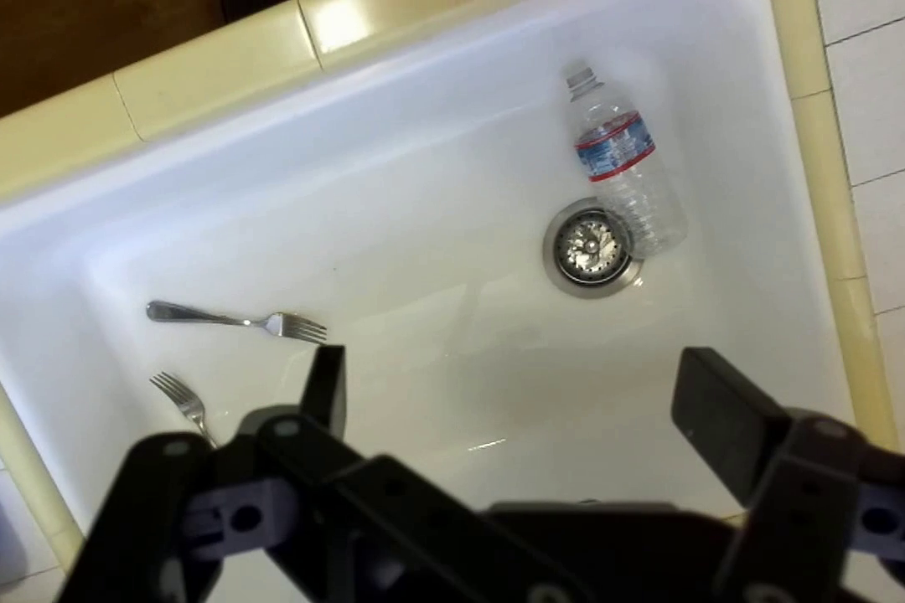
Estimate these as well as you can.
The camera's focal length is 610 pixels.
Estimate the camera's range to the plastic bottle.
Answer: approx. 0.591 m
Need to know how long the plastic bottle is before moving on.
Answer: approx. 0.212 m
